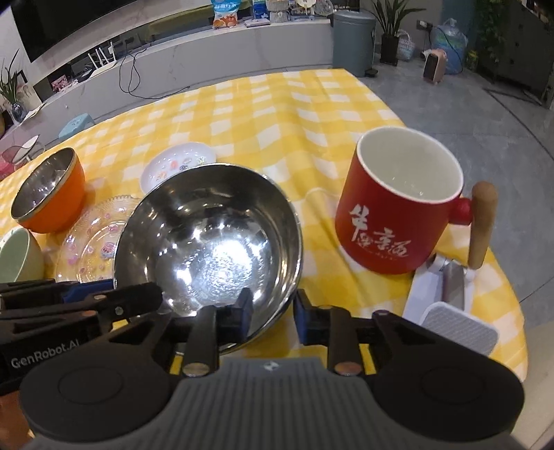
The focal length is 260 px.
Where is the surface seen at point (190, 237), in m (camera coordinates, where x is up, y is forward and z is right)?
(-0.003, 0.167, -0.056)

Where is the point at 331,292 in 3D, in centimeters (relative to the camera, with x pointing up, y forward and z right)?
(-4.6, 19.5, 4.4)

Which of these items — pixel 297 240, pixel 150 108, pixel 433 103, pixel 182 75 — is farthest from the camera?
pixel 182 75

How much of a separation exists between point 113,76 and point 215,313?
178.9 centimetres

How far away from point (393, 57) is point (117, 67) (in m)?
1.816

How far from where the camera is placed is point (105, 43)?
1119 millimetres

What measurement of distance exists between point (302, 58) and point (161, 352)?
172.0 cm

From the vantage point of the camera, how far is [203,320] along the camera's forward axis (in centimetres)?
8.1

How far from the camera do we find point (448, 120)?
999 millimetres

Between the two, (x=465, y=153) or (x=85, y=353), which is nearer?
(x=85, y=353)

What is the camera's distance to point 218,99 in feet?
1.288

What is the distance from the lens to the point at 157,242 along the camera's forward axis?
0.160 metres

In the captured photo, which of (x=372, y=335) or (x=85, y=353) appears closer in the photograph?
(x=85, y=353)

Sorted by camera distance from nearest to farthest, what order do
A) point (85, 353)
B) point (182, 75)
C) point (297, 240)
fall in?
point (85, 353), point (297, 240), point (182, 75)

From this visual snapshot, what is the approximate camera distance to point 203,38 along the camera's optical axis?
3.804ft

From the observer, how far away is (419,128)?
0.958m

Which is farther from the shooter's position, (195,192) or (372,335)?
(195,192)

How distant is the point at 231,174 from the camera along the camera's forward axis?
0.501 ft

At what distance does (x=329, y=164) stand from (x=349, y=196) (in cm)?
11.5

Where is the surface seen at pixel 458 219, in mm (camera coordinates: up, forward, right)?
(9, 143, 125)

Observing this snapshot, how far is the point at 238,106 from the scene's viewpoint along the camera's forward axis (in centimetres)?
36.6

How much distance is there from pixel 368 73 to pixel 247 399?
5.440 ft

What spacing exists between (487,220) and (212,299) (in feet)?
0.609
